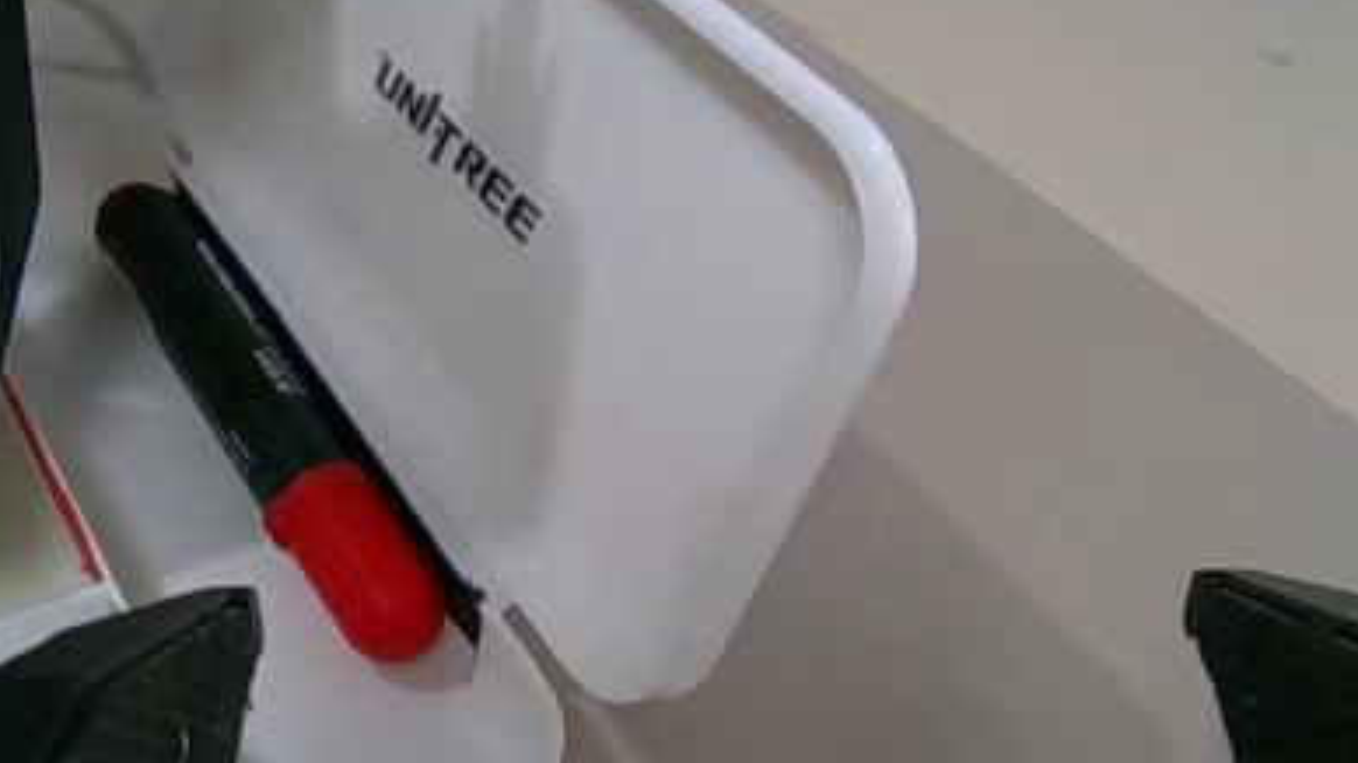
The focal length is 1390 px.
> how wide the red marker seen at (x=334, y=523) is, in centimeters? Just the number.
1.6
